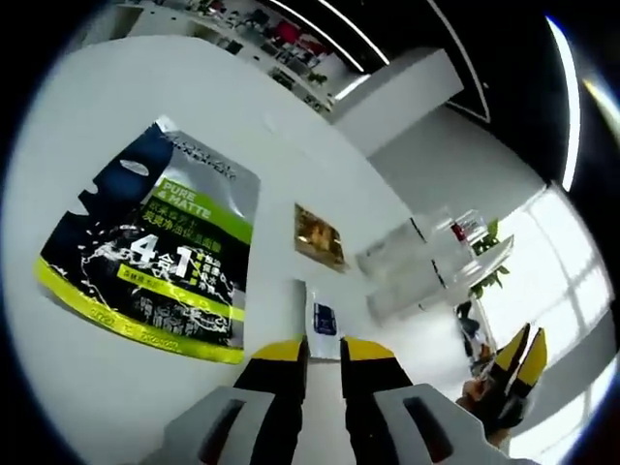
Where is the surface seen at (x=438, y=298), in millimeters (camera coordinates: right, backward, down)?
(155, -231, 71)

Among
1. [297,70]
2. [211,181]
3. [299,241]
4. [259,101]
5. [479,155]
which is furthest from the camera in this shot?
[297,70]

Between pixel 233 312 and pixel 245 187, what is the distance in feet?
0.35

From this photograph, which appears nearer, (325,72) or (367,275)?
(367,275)

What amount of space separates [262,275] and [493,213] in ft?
8.34

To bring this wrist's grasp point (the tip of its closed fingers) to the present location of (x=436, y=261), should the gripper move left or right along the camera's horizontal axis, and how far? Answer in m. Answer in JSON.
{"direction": "right", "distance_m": 0.111}

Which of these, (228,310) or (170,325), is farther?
(228,310)

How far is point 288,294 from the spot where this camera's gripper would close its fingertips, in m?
0.03

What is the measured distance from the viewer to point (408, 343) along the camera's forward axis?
0.24 m

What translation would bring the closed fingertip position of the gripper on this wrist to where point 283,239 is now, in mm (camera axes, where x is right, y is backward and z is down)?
(-27, -42, -54)

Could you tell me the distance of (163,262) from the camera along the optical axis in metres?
0.08

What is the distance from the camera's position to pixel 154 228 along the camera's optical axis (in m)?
0.08

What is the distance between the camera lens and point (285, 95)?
53.8 centimetres

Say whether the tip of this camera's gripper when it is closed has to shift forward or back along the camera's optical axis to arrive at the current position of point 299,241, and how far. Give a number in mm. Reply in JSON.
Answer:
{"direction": "forward", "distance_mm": 56}

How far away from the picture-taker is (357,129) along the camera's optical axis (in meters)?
2.23

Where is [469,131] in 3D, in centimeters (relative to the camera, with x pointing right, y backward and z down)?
(223.9, -211.5, -169.8)

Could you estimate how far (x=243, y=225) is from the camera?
140 mm

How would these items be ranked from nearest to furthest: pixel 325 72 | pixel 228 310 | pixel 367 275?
pixel 228 310 < pixel 367 275 < pixel 325 72

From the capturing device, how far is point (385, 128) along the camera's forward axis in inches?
87.31

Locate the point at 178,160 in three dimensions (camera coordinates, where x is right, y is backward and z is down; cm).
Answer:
(-10.4, -11.6, -6.2)

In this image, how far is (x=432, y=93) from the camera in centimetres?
179.0

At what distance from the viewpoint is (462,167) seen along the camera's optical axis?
2.10m

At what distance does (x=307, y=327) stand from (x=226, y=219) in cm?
9.1

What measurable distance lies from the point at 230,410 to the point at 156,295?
60 mm

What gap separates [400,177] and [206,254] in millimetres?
3104

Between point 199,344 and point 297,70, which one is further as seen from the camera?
point 297,70
